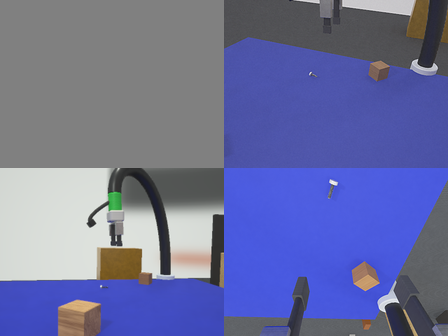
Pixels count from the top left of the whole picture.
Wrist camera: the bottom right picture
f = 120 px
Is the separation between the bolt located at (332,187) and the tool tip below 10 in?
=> Yes
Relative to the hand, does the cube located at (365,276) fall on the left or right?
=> Right
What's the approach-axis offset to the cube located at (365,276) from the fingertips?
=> 4.9 in
